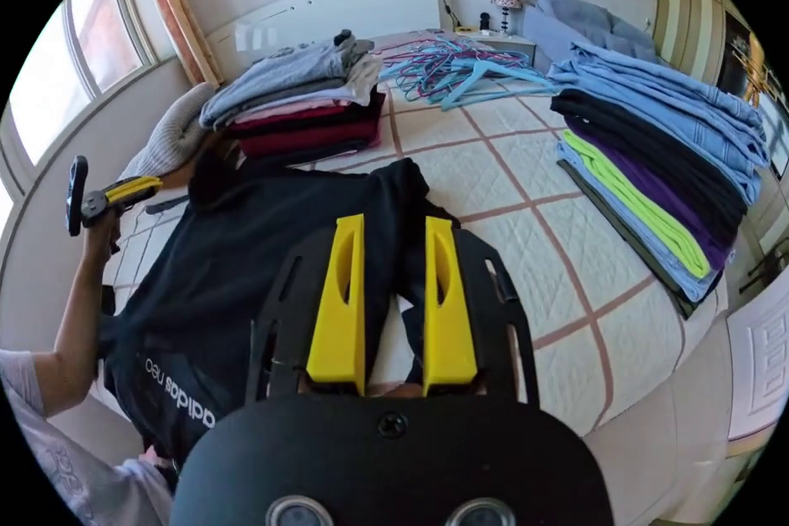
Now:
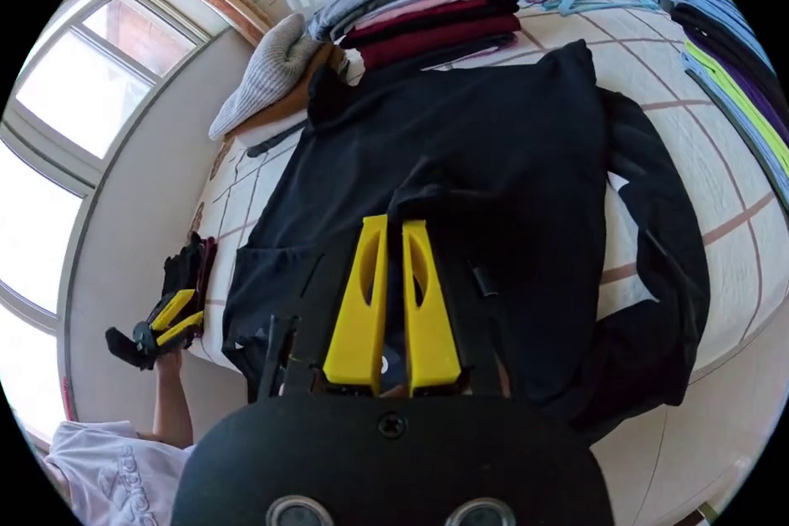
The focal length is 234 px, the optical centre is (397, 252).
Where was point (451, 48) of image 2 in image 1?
[315, 148]
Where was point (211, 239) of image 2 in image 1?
[109, 286]
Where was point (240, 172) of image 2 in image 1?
[139, 225]
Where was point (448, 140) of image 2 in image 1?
[274, 251]
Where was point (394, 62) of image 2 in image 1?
[268, 155]
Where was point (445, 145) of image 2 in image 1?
[271, 256]
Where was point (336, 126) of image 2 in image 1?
[210, 211]
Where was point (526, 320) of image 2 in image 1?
hidden
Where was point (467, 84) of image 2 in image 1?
[305, 194]
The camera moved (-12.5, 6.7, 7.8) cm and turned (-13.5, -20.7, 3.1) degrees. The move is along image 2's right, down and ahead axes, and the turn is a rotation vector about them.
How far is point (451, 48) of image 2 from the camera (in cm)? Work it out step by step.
Match in image 1: (315, 148)
Lens distortion: too large to triangulate
Estimated depth ≈ 32.1 cm
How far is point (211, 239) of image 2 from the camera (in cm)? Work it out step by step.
Match in image 1: (109, 286)
Lens distortion: too large to triangulate
Estimated depth ≈ 56.1 cm
